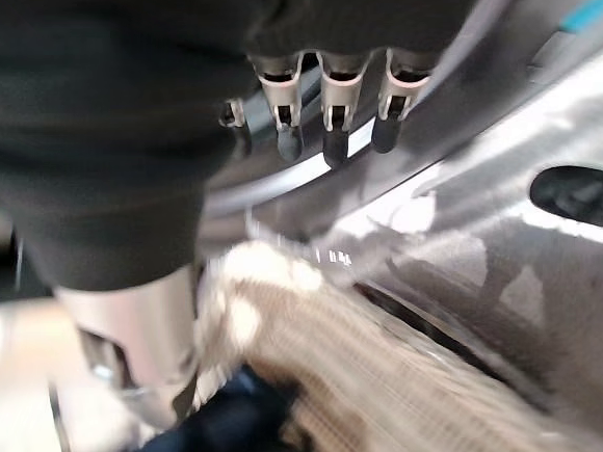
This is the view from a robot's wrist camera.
Pixel (158, 162) has a depth from the camera of 2.4 inches.
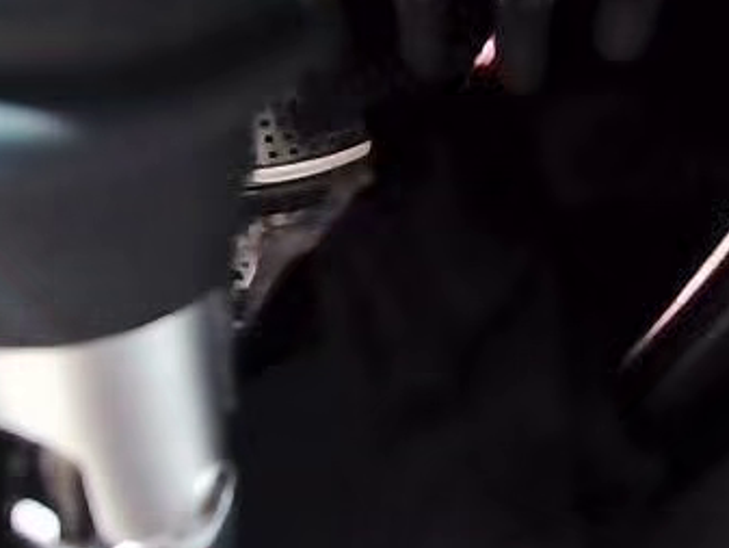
Pixel (104, 325) has a depth from the camera of 2.9 inches.
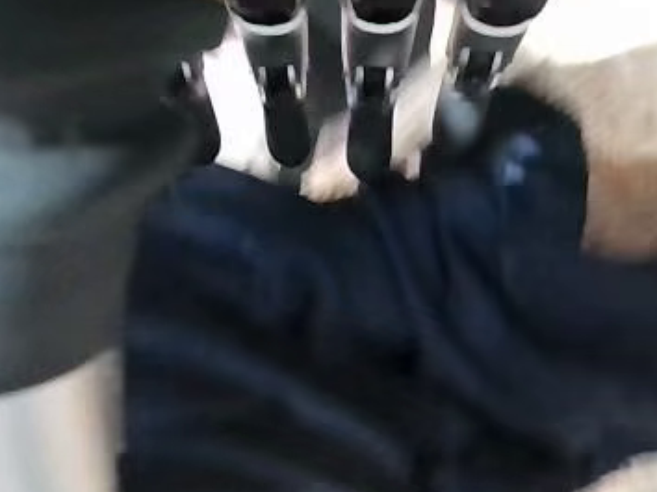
Pixel (533, 93) has a depth from the camera of 7.2 inches.
